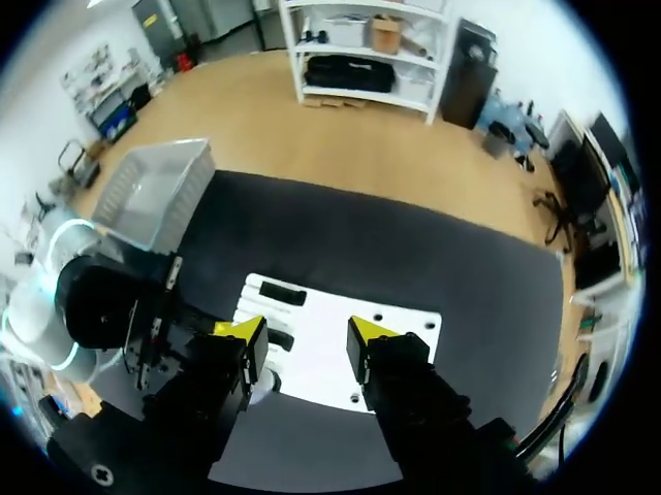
Input: The board at [321, 315] vs the point at [250, 254], which is nearer the lens?
Output: the board at [321, 315]
Input: Which of these is closer to the viewer: the point at [215, 126] or the point at [337, 153]?
Output: the point at [337, 153]
Input: What is the distance between the camera and the point at [194, 91]?
Output: about 2.12 metres
Input: How far away from the viewer does the point at [191, 145] sit?
Output: about 0.37 metres
